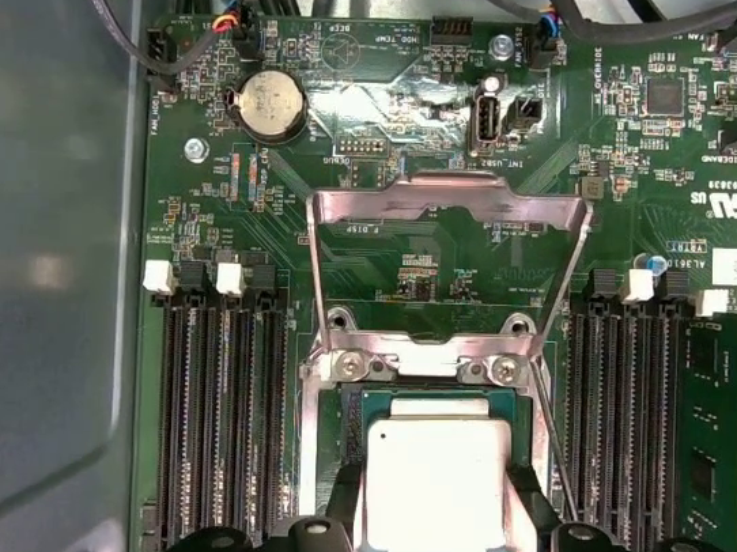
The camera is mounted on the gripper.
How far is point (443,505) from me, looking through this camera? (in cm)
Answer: 15 centimeters.
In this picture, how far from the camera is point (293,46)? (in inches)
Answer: 7 inches.
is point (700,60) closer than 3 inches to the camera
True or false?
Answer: False.
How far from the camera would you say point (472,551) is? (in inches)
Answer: 6 inches.
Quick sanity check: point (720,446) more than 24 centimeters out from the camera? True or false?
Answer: False.
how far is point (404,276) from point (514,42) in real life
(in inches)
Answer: 3 inches.
